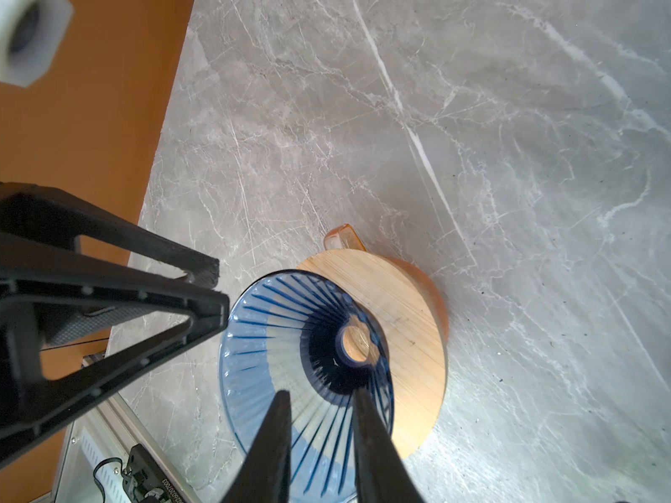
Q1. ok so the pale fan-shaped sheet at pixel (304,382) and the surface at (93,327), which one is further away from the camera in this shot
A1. the pale fan-shaped sheet at pixel (304,382)

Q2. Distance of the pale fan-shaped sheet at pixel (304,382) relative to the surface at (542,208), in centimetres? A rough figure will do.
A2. 21 cm

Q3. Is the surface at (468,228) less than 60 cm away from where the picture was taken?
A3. yes

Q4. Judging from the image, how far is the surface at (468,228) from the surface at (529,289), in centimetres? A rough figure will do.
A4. 6 cm

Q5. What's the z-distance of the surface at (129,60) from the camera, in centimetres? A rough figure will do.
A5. 42 cm

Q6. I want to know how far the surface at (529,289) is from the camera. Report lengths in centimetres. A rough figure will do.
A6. 22 cm

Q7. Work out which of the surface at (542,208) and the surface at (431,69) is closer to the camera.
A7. the surface at (542,208)

